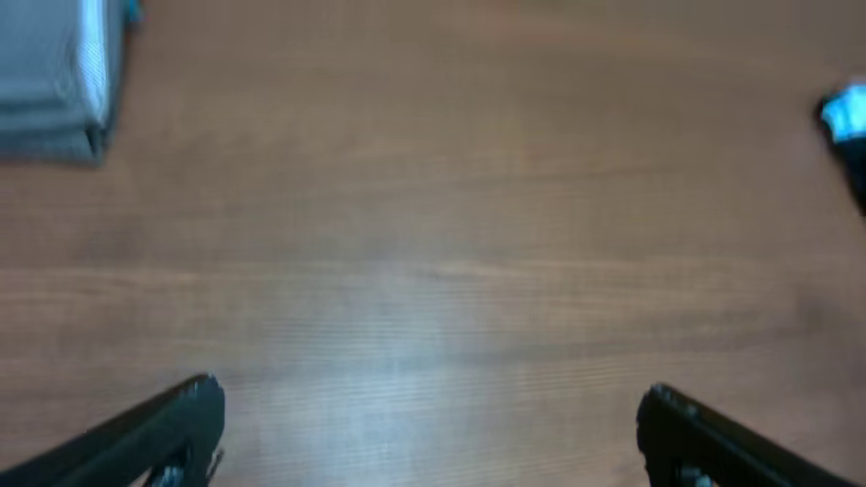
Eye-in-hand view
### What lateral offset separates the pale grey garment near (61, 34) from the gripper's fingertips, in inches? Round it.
That's 9 inches to the left.

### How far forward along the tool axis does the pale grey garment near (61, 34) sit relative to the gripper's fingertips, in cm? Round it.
Approximately 24 centimetres.

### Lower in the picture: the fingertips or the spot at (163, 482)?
In the picture, the spot at (163, 482) appears lower than the fingertips.

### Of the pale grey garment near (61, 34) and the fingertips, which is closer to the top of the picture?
The pale grey garment near (61, 34) is closer to the top edge than the fingertips.

